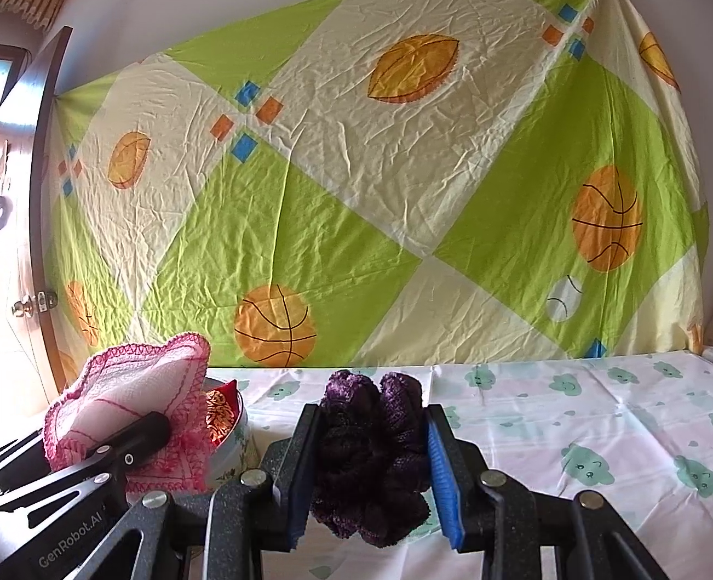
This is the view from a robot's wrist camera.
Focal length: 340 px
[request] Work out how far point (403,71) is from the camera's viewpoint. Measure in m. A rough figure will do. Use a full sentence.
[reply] In this image, the depth of point (403,71) is roughly 0.42 meters.
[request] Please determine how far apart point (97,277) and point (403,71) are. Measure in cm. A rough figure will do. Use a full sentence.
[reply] Taking depth into account, point (97,277) and point (403,71) are 73 centimeters apart.
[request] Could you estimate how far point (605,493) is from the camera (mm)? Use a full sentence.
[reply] Point (605,493) is at a depth of 167 millimeters.
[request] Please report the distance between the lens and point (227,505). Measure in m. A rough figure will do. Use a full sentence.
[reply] Relative to the camera, point (227,505) sits at a depth of 0.06 meters.
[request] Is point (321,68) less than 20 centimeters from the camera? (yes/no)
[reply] no
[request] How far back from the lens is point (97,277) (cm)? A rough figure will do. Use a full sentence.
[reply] In camera coordinates, point (97,277) has a depth of 59 centimeters.
